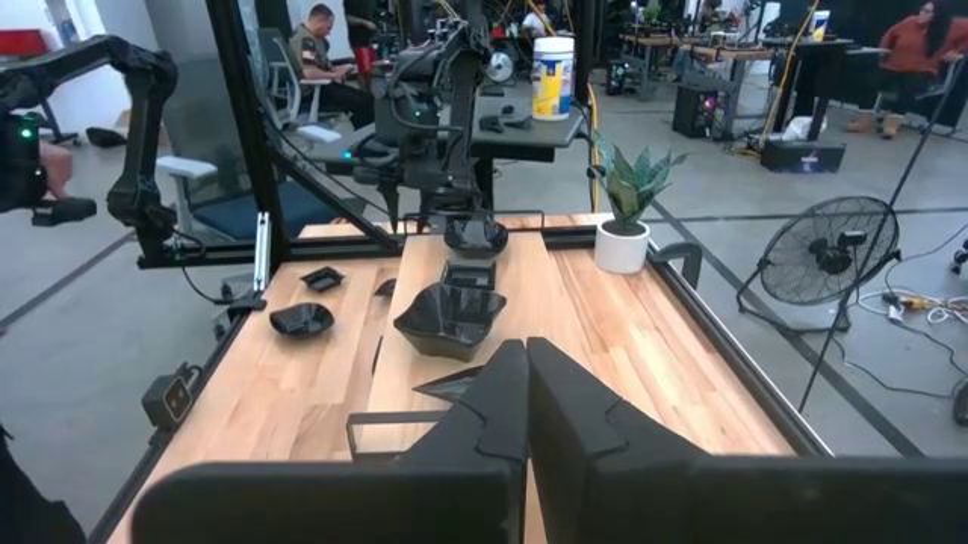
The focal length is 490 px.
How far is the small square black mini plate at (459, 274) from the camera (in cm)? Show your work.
True size ≈ 6.2 cm
Edges: (442, 276), (495, 276)
Size in the image = 495 − 442 = 53 px
Distance = focal length × true size ÷ size in the image = 490 × 6.2 ÷ 53 = 57.3 cm
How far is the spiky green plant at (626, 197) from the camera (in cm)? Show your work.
True size ≈ 14.2 cm
Edges: (617, 234), (636, 157)
Size in the image = √((636 − 617)² + (234 − 157)²) = 79 px
Distance = focal length × true size ÷ size in the image = 490 × 14.2 ÷ 79 = 88.1 cm
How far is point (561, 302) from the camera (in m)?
0.554
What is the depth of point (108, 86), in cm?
439.6
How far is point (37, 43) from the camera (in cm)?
433.9
